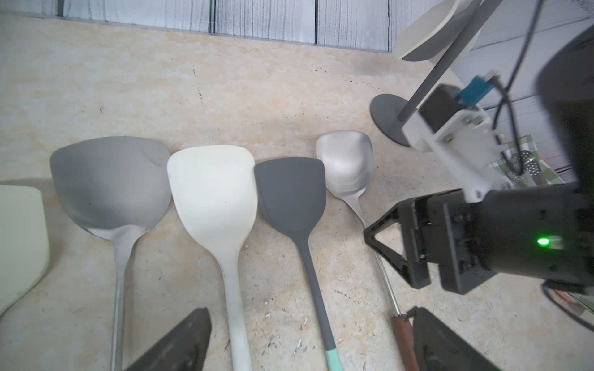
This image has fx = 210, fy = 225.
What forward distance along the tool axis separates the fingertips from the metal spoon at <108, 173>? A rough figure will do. 13 cm
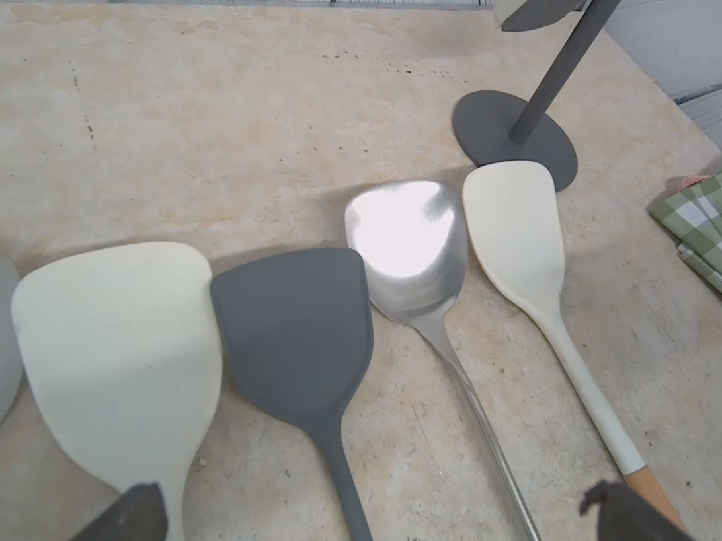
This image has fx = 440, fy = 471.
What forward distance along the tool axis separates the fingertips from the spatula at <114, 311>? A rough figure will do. 12 cm
